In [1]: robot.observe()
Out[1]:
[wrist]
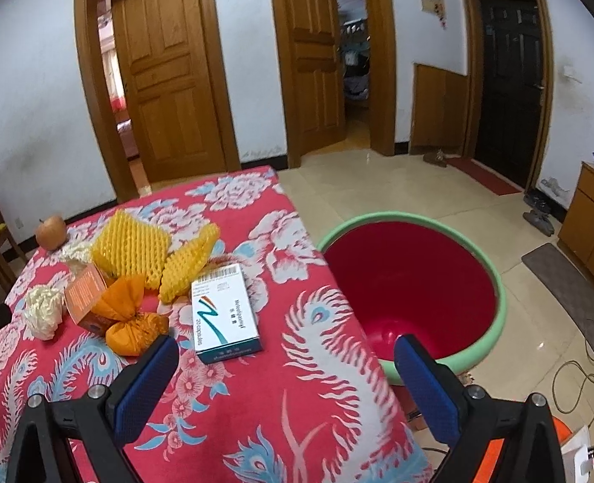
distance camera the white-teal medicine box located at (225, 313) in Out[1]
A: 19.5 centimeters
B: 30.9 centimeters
A

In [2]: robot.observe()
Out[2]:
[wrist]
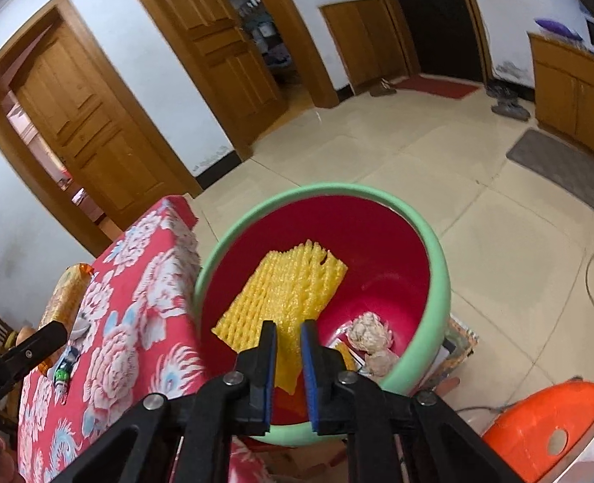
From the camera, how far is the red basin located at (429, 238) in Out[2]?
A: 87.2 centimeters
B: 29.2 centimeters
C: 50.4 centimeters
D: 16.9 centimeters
D

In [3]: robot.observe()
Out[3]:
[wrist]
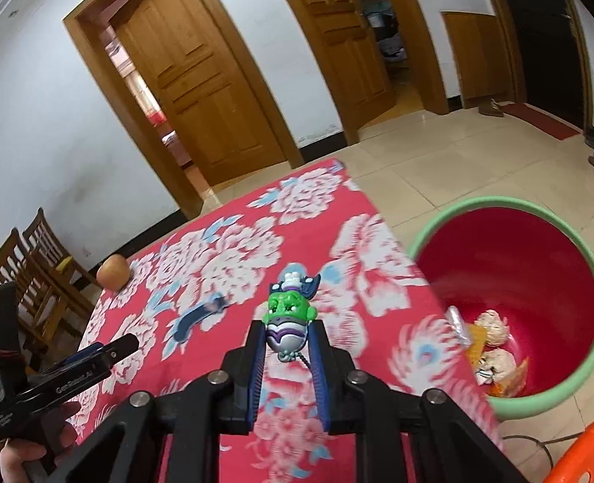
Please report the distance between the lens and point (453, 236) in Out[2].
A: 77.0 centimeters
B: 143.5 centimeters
A

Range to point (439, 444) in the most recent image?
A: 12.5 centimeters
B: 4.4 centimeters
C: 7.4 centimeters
B

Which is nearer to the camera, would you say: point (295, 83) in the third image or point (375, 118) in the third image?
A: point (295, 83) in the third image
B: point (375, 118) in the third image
A

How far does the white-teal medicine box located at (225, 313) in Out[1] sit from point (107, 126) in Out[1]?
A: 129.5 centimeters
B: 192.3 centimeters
B

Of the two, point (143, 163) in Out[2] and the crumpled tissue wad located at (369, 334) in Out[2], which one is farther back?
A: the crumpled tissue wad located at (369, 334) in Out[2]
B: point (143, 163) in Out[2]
B

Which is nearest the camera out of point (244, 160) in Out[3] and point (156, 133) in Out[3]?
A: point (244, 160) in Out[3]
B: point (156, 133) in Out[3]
B

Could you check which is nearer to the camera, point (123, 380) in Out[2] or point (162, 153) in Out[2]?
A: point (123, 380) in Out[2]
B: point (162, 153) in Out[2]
A

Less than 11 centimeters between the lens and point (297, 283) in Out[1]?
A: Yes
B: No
B

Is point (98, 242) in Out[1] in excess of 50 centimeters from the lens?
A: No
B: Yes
A

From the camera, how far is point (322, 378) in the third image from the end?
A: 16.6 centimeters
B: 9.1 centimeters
A

